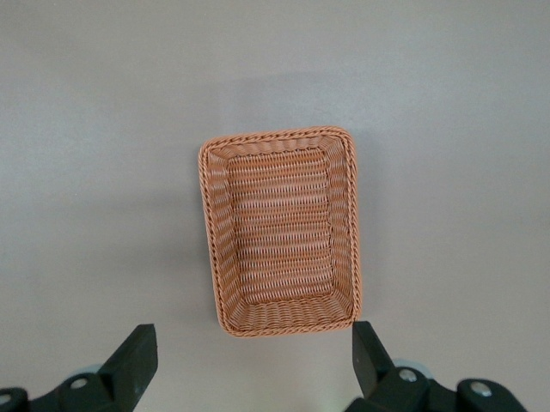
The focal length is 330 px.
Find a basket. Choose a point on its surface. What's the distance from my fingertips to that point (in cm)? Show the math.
Where the fingertips would meet: at (255, 328), depth ≈ 16.4 cm
Basket: at (279, 189), depth ≈ 58.4 cm
Ahead = object depth - fingertip depth = 58.4 - 16.4 = 42.0 cm
Right of the fingertips ≈ 1.6 cm
Down from the fingertips ≈ -9.2 cm
Straight-line distance = √(ahead² + right² + down²) = √(42.0² + 1.6² + (-9.2)²) = 43.0 cm
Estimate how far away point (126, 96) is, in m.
0.56
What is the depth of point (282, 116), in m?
0.56
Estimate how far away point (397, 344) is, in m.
0.64
